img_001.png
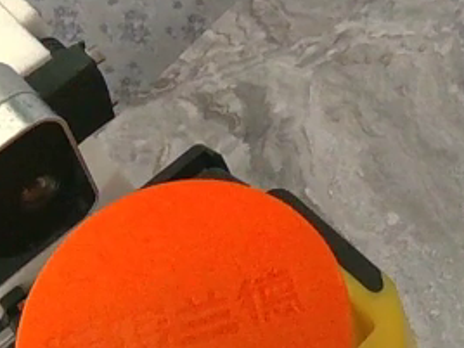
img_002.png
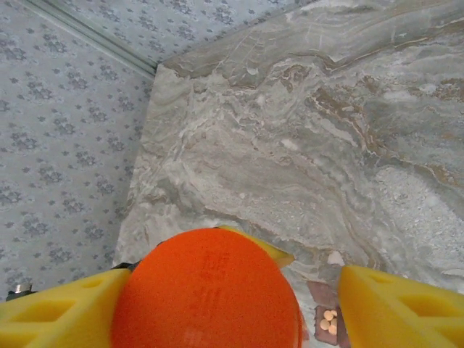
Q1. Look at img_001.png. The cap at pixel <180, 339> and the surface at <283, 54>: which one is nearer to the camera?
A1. the cap at pixel <180, 339>

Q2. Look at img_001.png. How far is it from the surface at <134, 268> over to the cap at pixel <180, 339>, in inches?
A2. 0.5 inches

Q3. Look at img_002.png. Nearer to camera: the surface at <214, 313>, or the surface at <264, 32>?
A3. the surface at <214, 313>

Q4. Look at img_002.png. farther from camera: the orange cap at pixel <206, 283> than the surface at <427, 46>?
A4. no

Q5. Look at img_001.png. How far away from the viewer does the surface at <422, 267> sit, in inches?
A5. 19.5 inches

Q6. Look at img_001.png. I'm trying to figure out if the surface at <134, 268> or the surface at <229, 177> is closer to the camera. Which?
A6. the surface at <134, 268>

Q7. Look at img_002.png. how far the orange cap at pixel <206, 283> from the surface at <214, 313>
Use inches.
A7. 0.3 inches

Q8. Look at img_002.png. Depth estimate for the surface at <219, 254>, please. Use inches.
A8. 3.0 inches

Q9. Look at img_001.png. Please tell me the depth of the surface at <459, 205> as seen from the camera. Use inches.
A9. 20.0 inches

